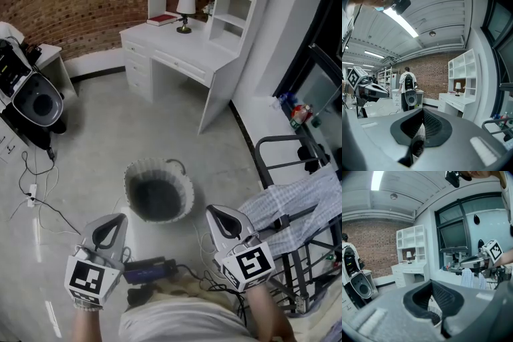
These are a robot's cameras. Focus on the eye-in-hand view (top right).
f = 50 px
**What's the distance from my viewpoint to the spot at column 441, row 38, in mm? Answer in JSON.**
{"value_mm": 1519}

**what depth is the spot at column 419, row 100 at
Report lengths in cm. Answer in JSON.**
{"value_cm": 199.8}

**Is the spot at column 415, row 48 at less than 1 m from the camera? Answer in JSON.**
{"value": false}

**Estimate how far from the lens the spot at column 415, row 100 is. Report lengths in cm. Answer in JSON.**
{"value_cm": 141.2}

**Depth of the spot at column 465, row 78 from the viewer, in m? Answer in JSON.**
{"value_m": 1.180}

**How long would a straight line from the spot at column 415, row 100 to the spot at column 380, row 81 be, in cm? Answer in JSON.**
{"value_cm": 387.6}

